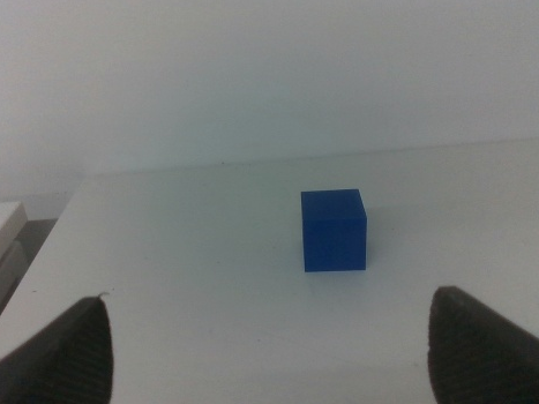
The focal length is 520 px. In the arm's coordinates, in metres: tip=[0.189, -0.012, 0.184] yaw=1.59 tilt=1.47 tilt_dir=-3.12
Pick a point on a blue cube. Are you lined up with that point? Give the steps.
Blue cube: at (332, 230)
Spot straight below the gripper: below the picture
Error right in the picture ≈ 0.051 m
Error up in the picture ≈ 0.254 m
Picture right, in the arm's axes = (cos(yaw), sin(yaw)) = (cos(1.59), sin(1.59)) = (-0.019, 1.000)
Picture up, in the arm's axes = (-sin(yaw), cos(yaw)) = (-1.000, -0.019)
Move = error right · picture right + error up · picture up = 0.051 · (-0.019, 1.000) + 0.254 · (-1.000, -0.019) = (-0.255, 0.046) m
New position = tip + move = (0.189, -0.012) + (-0.255, 0.046) = (-0.066, 0.034) m
Length of the move = √((-0.255)² + 0.046²) = 0.259 m
Lined up (within 0.02 m)? 0.259 ≥ 0.02, so no
